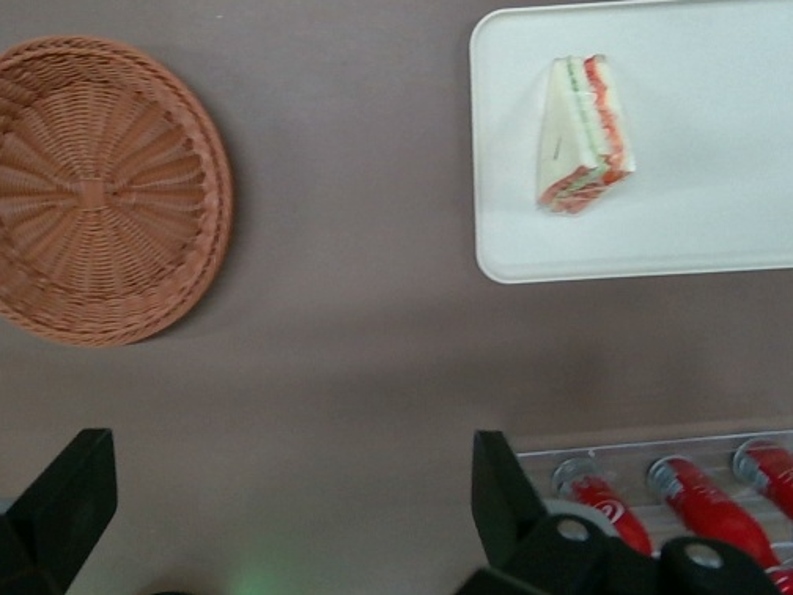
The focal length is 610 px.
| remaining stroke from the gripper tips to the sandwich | 0.373m |
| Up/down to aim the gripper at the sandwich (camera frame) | up |
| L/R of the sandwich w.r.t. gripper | right |
